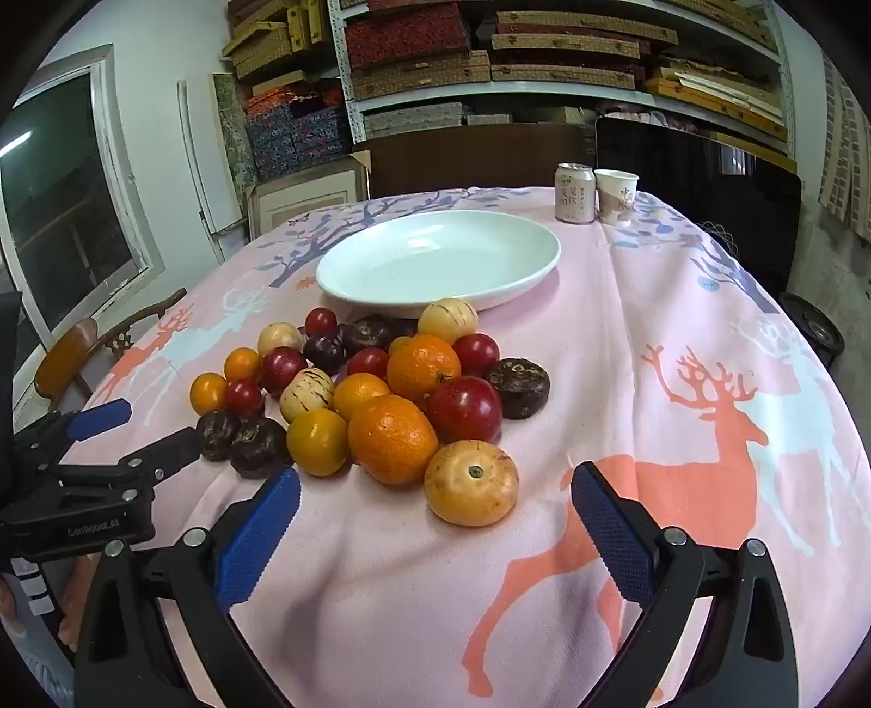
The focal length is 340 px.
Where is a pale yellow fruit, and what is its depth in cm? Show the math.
Pixel: (449, 318)
Endpoints: (423, 311), (476, 328)
Apparent size = √((476 − 423)² + (328 − 311)²) = 56 px
Physical size ≈ 3.8 cm
Depth = focal length × physical size ÷ apparent size = 340 × 3.8 ÷ 56 = 23.1 cm
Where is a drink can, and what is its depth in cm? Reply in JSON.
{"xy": [576, 180], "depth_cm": 40.5}
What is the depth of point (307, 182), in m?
1.185
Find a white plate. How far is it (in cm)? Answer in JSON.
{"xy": [485, 259], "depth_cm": 35.9}
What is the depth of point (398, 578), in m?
0.131
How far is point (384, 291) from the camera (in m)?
0.330
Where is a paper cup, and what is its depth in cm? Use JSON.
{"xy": [615, 185], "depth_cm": 39.2}
